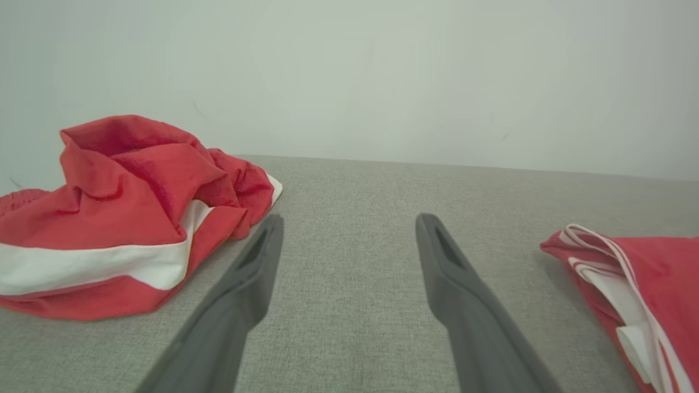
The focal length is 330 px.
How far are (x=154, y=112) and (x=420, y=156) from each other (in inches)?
20.38

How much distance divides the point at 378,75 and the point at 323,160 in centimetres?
21.1

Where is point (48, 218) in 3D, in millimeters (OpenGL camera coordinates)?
(-198, -14, -206)

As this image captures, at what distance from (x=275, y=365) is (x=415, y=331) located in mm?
93

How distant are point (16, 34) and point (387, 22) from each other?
666 millimetres

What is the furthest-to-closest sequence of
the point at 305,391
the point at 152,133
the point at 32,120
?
the point at 32,120 → the point at 152,133 → the point at 305,391

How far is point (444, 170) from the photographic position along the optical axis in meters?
0.45

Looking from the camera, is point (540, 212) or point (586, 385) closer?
point (586, 385)

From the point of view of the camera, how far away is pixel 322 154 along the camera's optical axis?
25.69 inches

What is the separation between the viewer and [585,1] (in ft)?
1.73

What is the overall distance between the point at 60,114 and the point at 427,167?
715 millimetres

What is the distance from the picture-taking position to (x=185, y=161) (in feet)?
0.82

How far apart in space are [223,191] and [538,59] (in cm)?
56.4

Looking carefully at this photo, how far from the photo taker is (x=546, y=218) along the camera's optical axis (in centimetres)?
33.5

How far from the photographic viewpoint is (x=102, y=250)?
0.20 metres

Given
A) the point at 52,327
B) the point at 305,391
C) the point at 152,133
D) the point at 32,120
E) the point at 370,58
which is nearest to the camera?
the point at 305,391

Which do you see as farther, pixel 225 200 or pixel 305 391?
pixel 225 200

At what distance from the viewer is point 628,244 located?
0.848ft

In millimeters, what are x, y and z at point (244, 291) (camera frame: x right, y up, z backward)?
(-25, -23, -77)

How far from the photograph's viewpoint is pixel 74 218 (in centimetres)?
20.6

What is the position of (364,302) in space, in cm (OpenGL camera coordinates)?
(1.1, -7.7, -23.4)

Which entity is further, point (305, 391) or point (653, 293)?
point (653, 293)

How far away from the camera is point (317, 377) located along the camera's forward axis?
7.47 inches
